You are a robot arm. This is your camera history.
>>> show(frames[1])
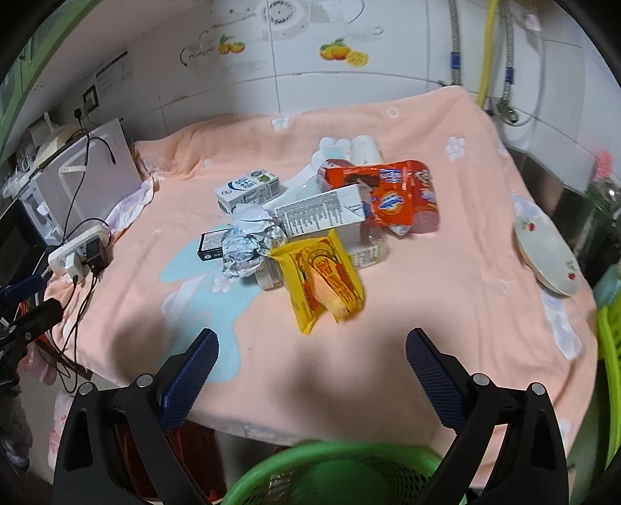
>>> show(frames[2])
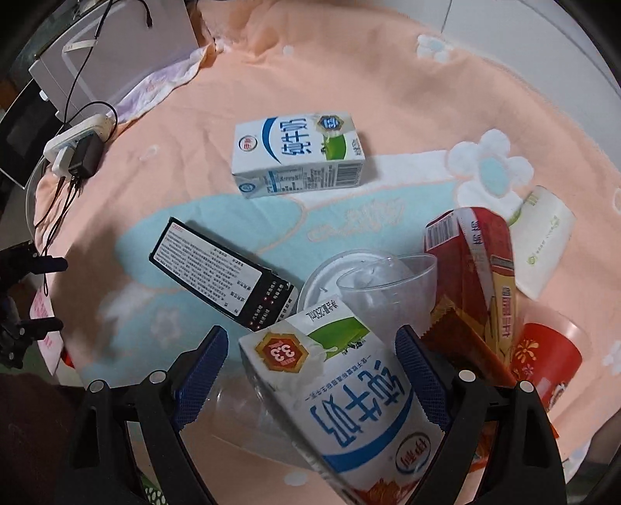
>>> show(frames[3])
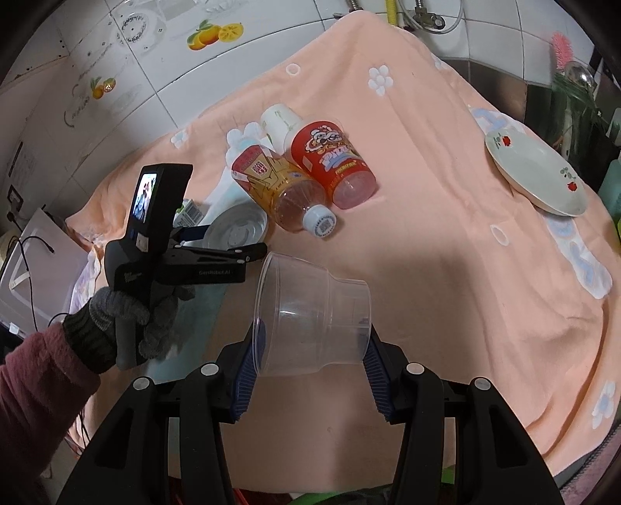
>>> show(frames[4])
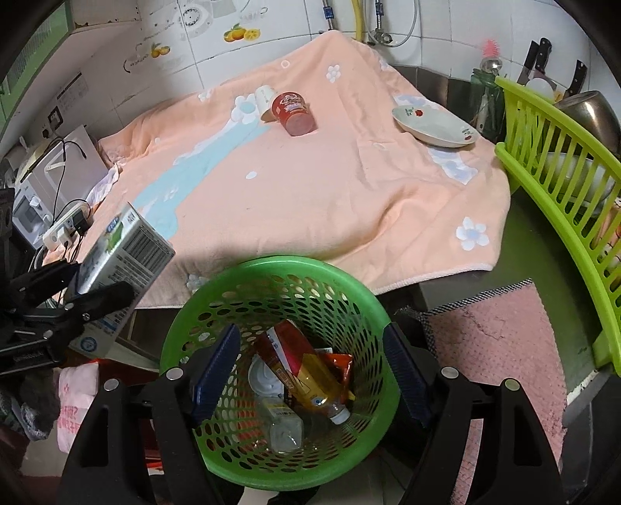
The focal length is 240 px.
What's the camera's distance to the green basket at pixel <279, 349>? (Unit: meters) 0.312 m
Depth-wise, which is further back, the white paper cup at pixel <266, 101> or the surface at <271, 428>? the white paper cup at pixel <266, 101>
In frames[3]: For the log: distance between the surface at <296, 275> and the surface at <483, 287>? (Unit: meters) 0.175 m
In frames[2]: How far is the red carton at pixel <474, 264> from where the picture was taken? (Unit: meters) 0.123 m
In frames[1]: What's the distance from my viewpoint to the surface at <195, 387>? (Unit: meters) 0.082 m
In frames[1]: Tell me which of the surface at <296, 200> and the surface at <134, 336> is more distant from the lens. the surface at <296, 200>
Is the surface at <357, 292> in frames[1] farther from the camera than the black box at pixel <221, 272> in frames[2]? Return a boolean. true
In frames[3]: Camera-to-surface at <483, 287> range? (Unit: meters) 0.172 m
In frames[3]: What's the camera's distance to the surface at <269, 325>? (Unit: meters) 0.098 m
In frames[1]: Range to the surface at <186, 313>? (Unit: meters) 0.274 m
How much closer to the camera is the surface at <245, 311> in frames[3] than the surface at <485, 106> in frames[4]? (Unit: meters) 0.114 m
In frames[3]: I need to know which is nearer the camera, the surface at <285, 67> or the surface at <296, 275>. the surface at <296, 275>
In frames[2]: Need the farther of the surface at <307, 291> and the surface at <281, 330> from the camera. the surface at <307, 291>
